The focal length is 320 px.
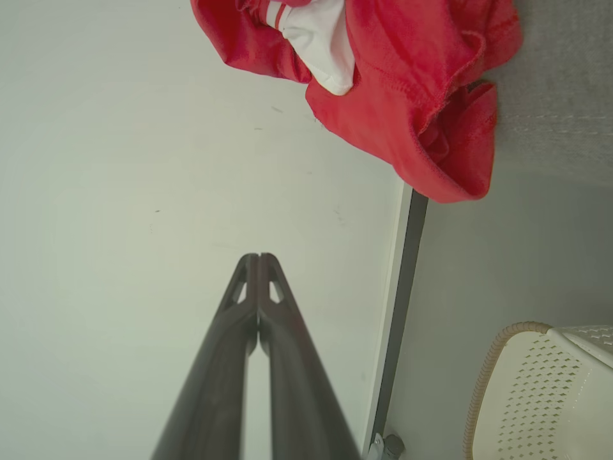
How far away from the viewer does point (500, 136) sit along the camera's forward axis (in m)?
0.194

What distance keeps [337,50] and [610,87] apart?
0.156 meters

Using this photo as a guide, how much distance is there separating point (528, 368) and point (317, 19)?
1.553ft

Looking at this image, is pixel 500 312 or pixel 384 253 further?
pixel 384 253

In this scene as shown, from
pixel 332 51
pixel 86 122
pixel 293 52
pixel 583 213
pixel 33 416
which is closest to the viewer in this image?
pixel 332 51

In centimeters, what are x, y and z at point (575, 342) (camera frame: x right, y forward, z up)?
(26.6, 32.5, -11.1)

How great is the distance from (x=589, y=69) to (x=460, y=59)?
1.84 inches

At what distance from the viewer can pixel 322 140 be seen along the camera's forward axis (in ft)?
2.088

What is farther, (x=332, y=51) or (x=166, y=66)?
(x=166, y=66)

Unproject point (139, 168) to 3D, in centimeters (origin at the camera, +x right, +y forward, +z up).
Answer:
(-31.3, 57.5, 11.7)

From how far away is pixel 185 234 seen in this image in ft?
2.101

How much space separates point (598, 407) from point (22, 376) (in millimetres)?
1104

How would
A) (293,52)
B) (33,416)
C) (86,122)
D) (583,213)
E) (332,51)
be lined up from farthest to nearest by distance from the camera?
(33,416) > (86,122) > (583,213) > (293,52) > (332,51)

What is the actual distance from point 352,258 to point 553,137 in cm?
59.4

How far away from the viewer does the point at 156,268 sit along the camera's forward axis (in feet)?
2.134

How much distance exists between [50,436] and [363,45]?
44.23 inches

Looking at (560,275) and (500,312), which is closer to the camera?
(560,275)

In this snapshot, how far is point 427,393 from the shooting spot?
79.2cm

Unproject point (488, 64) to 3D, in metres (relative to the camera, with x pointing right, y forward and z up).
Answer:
(0.080, 0.152, 0.073)

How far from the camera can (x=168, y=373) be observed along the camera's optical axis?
75.1 cm

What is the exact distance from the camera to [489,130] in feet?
0.579

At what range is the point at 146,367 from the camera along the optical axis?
0.726 m

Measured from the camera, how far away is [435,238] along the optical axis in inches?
29.28
